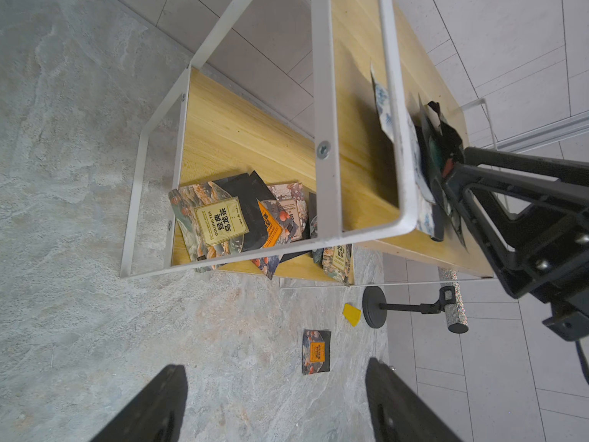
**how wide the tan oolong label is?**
~44 millimetres.

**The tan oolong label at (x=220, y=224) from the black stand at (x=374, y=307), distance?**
~588 millimetres.

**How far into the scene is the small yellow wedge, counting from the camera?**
~645 millimetres.

